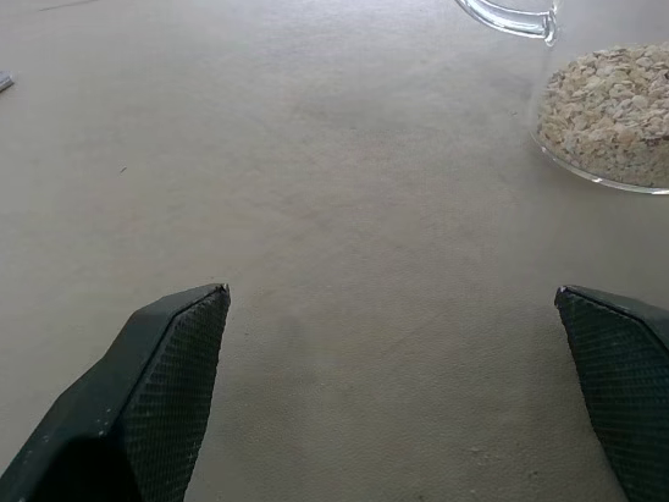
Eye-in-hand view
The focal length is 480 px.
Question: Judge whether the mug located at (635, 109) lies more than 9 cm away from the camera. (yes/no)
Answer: yes

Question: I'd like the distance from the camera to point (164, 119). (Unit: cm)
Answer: Maybe 18.1 cm.

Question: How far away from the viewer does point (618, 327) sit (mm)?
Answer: Estimated at 77 mm.

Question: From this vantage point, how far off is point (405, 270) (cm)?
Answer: Somewhere near 12.0 cm.

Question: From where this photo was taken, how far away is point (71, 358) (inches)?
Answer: Approximately 4.3 in.

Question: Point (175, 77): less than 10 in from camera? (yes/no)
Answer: yes

